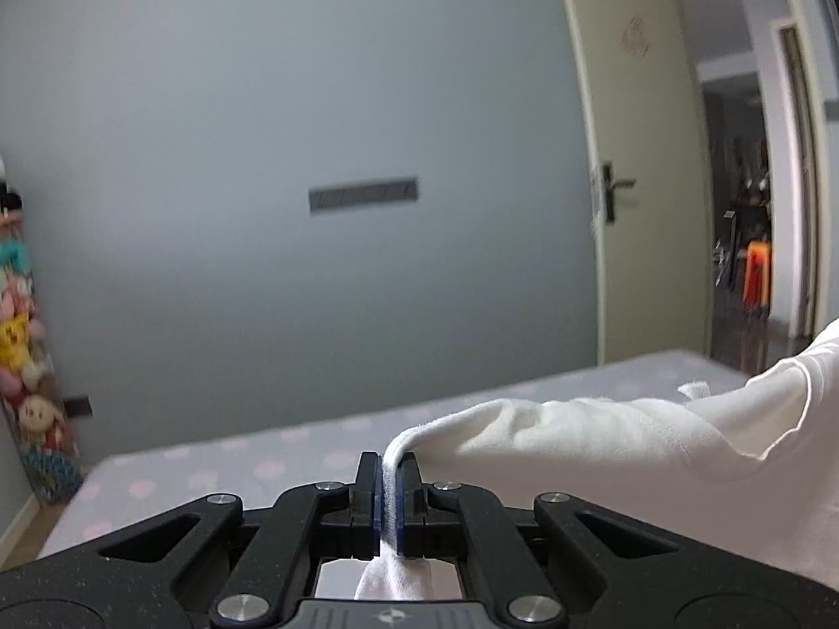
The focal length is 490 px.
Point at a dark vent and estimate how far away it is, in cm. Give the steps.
Pixel: (365, 195)
Edges: (308, 202), (418, 188)
Size in the image = sqrt((418 - 308)^2 + (202 - 188)^2) = 111 px
True size ≈ 39.1 cm
Distance = focal length * true size / size in the image = 490 * 39.1 / 111 = 172.6 cm
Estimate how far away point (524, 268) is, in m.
1.795
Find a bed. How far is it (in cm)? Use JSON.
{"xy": [229, 467], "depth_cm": 90.6}
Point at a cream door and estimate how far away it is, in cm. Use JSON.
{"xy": [627, 167], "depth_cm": 171.8}
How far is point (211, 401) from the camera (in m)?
1.754
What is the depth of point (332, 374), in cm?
177.9
